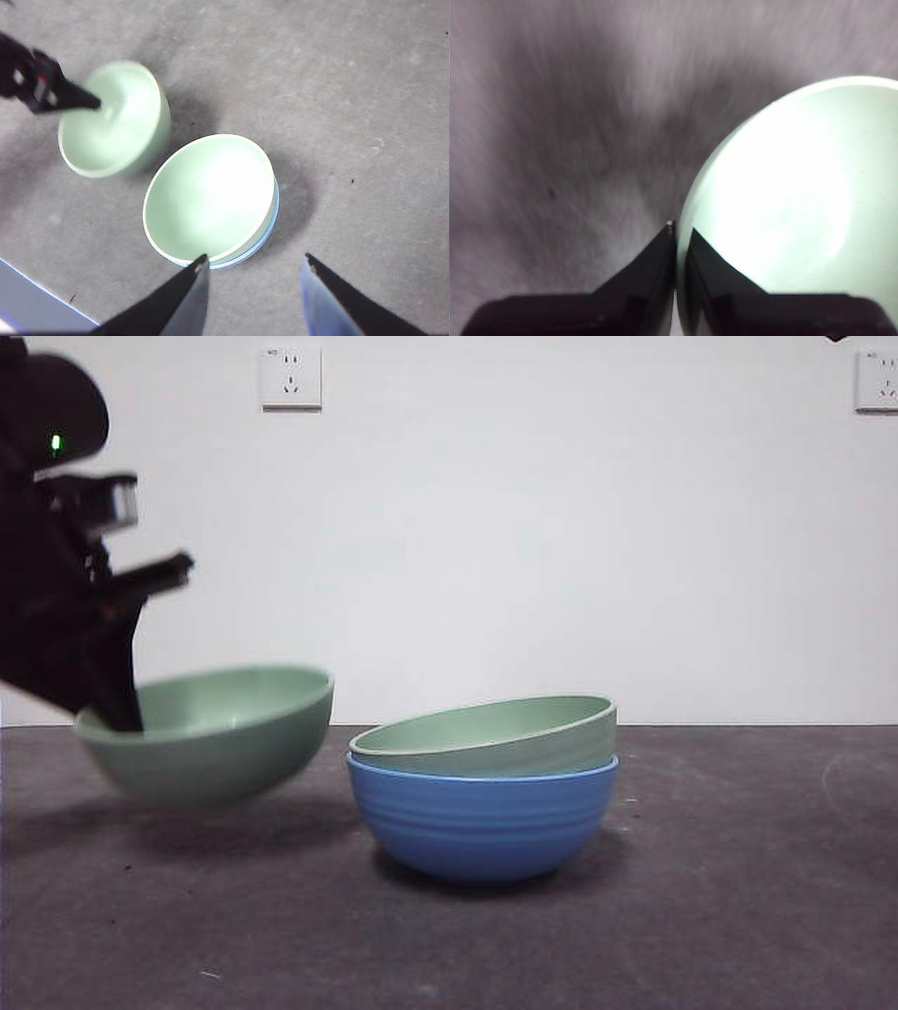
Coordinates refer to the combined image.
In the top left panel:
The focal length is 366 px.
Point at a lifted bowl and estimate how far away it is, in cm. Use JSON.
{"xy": [113, 120], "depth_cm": 47.0}
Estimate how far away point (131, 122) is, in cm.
47.6
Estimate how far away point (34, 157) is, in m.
0.501
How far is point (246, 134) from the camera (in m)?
0.454
